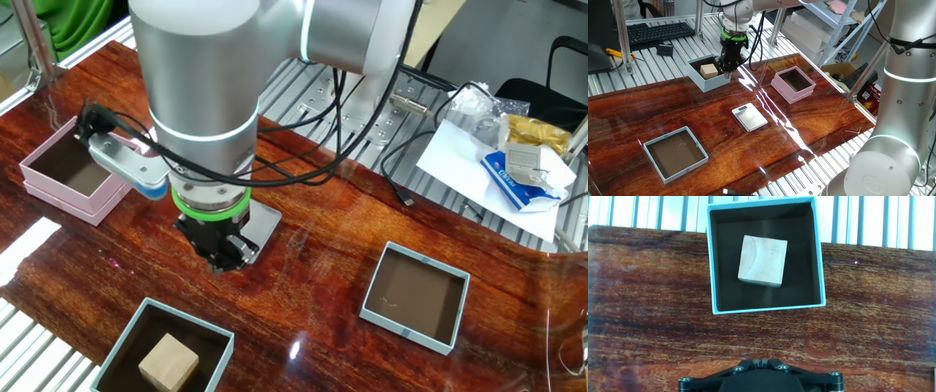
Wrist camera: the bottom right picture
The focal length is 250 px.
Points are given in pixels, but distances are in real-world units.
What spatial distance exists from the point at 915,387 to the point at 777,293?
0.258 meters

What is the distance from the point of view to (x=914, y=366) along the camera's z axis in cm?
39.2

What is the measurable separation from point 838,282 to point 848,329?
7.5 centimetres

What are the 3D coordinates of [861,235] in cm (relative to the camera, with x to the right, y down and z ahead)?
(15.8, -9.3, 40.7)

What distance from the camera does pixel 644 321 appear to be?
40.2 cm

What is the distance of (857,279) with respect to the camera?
40.2 cm

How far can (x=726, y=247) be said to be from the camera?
0.404 metres

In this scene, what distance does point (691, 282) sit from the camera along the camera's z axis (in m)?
0.405

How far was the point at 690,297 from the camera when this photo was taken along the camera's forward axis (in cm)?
40.3

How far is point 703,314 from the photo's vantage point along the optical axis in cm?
40.1

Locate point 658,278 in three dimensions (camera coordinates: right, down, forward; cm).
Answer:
(-16.5, -2.5, 40.6)

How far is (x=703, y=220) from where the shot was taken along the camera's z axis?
0.413 meters

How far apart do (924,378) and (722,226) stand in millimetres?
394

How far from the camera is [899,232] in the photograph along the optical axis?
40.7 cm

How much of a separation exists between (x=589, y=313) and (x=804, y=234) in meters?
0.361

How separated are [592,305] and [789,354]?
32.2 cm

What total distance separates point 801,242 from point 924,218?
202 millimetres

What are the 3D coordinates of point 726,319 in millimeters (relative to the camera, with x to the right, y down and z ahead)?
(-56, 41, 401)
